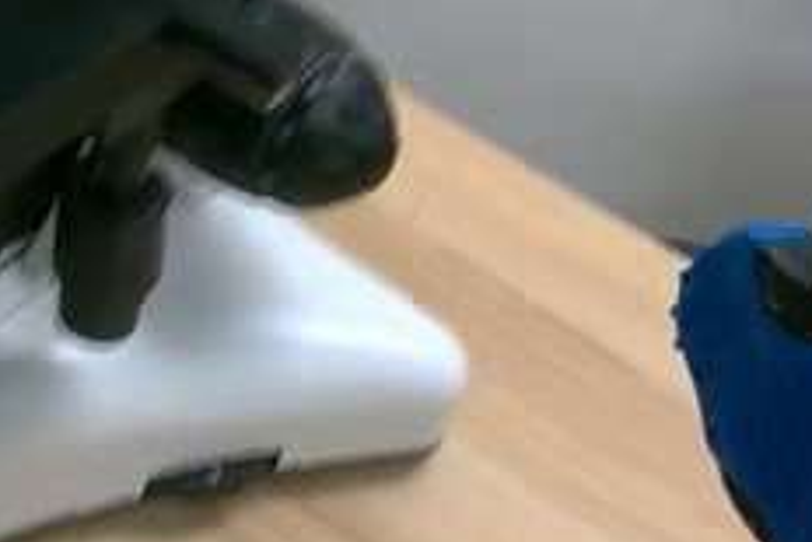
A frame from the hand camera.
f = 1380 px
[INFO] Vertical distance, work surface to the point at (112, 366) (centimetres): 6.1
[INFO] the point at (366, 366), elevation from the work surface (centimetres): 4.6
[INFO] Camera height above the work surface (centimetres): 35.0
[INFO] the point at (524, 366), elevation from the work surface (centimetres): 0.0
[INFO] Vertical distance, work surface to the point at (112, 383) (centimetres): 5.8
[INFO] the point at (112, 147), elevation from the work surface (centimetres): 15.3
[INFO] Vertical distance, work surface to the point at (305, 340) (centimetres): 5.4
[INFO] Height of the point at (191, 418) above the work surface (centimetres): 4.5
